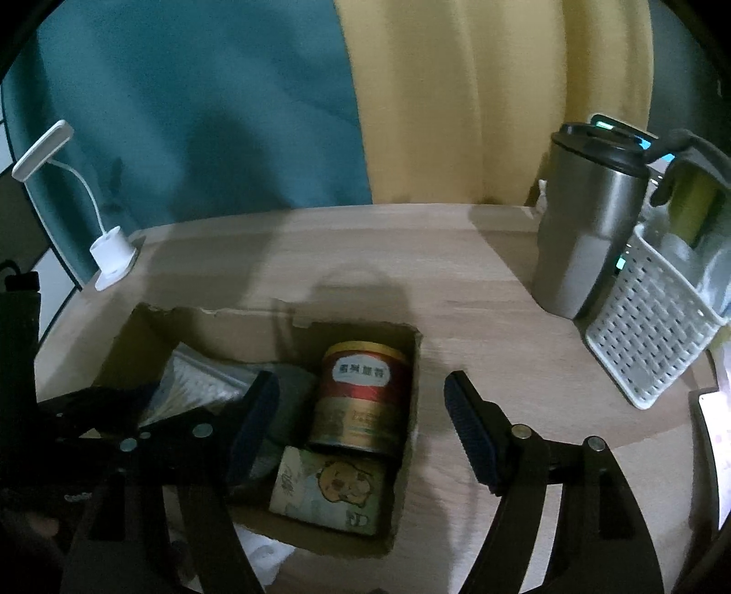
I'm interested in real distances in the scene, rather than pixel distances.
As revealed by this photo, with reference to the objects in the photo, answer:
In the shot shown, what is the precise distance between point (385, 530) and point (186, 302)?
33.3 cm

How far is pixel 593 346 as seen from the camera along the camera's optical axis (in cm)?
18.1

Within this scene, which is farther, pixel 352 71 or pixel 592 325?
pixel 352 71

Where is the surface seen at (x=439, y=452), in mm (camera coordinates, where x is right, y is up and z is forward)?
(53, -104, 164)

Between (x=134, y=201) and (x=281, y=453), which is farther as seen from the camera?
(x=134, y=201)

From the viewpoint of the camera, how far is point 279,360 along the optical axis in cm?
20.3

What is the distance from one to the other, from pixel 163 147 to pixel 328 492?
53.8 cm

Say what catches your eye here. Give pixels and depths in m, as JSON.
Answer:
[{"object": "cardboard box", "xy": [219, 320], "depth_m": 0.189}, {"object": "red can", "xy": [363, 400], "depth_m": 0.138}, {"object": "table", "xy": [457, 265], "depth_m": 0.290}, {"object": "small cartoon-print pack", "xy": [329, 494], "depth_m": 0.127}]

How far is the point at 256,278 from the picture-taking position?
32.6 centimetres

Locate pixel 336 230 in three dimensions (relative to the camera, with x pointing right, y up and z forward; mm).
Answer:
(-33, 92, 373)

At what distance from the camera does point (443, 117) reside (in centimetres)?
28.2

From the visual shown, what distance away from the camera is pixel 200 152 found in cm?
36.0

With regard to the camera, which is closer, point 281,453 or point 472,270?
point 281,453

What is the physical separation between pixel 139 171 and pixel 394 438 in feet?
1.985

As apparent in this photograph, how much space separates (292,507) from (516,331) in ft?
0.717

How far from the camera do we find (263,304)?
29.0cm

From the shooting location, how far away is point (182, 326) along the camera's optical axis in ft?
0.679

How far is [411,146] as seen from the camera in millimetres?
328
